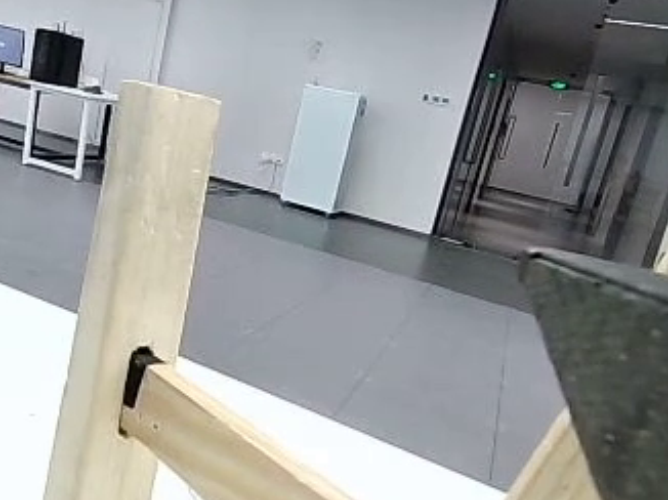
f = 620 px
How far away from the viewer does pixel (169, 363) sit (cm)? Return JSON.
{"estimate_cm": 23.0}
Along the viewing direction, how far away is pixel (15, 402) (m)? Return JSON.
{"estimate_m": 0.402}
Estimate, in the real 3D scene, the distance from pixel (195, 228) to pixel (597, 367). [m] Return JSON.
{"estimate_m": 0.171}
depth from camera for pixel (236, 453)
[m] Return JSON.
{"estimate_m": 0.188}
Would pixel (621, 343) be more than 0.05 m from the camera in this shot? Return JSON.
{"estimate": true}
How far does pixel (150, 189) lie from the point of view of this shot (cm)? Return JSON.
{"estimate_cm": 20.6}
